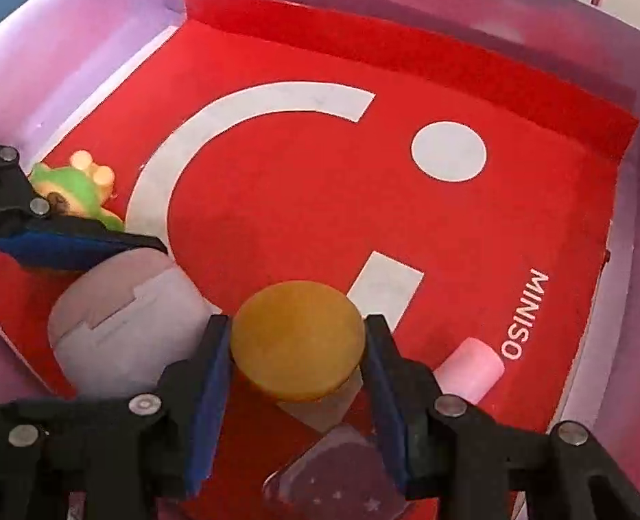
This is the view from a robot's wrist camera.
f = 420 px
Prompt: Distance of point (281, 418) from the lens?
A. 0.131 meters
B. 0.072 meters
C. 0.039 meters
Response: A

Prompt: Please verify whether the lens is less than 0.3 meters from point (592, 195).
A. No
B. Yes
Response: B

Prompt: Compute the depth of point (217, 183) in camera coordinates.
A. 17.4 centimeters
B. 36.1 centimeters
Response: A

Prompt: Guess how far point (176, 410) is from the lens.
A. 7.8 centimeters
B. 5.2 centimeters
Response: A

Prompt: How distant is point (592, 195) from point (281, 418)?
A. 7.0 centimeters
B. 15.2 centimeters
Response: B

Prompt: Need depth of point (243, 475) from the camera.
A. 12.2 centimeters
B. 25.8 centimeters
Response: A

